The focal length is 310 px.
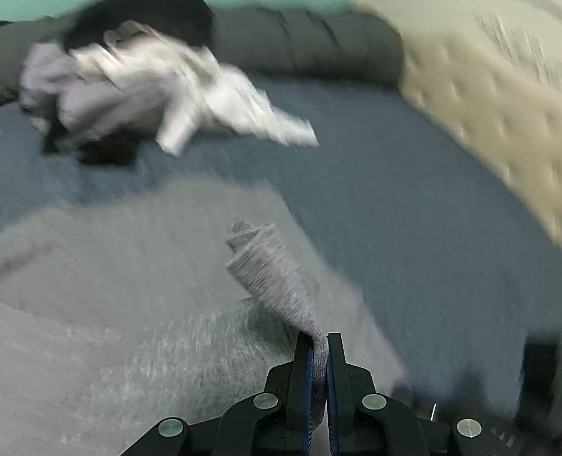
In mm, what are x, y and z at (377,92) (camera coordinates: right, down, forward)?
(305, -457, 914)

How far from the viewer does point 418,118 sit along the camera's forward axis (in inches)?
33.21

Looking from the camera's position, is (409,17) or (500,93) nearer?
(500,93)

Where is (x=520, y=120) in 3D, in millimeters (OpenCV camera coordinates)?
(637, -320, 620)

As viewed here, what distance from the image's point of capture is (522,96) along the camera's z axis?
59.4 centimetres

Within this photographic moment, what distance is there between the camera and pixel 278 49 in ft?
2.451

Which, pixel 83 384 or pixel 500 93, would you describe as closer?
pixel 83 384

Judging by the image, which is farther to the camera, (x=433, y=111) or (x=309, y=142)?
(x=433, y=111)

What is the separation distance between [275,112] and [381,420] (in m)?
0.604

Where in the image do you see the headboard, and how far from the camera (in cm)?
(516, 118), 62.6 cm

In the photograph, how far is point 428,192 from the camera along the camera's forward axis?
57.7 centimetres

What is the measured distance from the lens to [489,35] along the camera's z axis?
618mm

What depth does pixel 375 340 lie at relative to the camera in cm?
31.8

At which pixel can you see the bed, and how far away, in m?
(416, 228), 0.487 m

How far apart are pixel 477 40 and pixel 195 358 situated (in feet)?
3.374

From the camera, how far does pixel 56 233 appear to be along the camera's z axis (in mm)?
296

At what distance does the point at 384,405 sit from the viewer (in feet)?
0.229

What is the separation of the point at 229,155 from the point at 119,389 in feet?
1.253

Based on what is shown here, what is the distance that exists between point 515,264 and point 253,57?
0.780 meters
